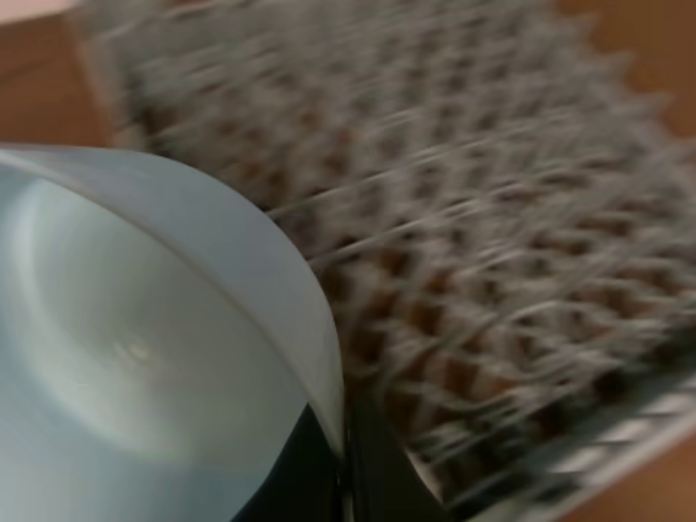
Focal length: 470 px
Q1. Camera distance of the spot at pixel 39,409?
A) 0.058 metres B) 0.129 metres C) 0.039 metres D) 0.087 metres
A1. B)

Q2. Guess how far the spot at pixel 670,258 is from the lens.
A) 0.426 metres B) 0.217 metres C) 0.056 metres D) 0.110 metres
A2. A)

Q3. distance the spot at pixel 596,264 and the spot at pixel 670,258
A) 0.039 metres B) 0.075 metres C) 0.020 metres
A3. B)

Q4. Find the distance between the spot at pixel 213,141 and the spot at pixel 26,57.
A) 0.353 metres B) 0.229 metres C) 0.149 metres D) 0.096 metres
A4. B)

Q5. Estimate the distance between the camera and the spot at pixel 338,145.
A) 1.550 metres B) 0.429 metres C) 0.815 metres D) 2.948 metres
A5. B)

